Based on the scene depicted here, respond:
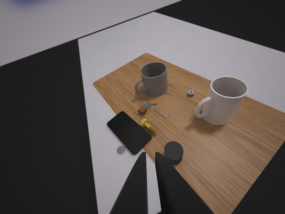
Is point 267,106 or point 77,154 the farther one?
point 77,154

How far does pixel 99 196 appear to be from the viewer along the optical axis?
0.861ft

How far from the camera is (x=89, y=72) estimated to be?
629 millimetres

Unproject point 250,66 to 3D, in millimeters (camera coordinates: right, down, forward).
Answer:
(387, -145, 424)

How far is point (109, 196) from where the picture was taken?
0.259 meters

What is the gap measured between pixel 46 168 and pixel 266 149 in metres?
1.585

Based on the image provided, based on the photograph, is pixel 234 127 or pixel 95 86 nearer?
pixel 234 127

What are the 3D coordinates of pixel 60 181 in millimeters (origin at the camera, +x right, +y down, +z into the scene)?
(-725, 665, 1049)

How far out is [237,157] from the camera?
0.258 meters

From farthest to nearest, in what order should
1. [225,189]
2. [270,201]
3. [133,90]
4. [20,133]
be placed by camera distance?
[20,133]
[270,201]
[133,90]
[225,189]

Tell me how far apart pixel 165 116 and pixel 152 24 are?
87.8 cm

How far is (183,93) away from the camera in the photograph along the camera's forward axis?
0.405 meters

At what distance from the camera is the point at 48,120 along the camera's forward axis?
1.586 meters

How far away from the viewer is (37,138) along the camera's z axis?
1421 millimetres

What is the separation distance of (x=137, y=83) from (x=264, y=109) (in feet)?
1.171

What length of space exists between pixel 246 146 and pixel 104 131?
14.50 inches

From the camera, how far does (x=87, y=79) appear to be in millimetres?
588
